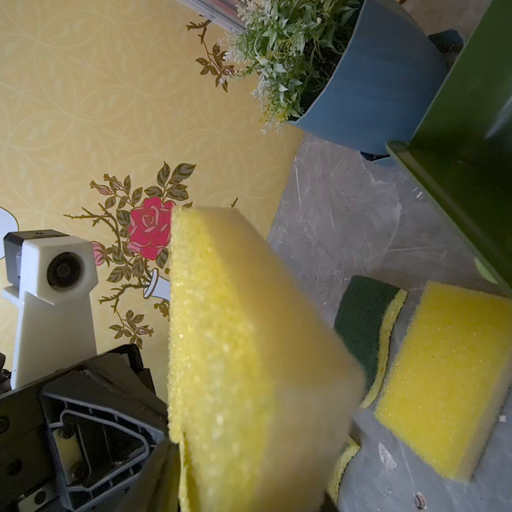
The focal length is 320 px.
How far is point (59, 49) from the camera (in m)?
0.539
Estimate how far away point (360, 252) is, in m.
0.367
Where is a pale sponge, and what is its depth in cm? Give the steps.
Location: (468, 337)
Edges: (417, 454), (487, 294)
Size in the image = sqrt((487 - 417)^2 + (454 - 294)^2) = 175 px
Physical size ≈ 11.2 cm
Distance from the camera = focal length * physical size / size in the image = 320 * 11.2 / 175 = 20.5 cm
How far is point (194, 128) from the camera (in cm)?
62.9
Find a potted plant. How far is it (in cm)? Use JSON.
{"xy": [340, 55], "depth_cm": 29.7}
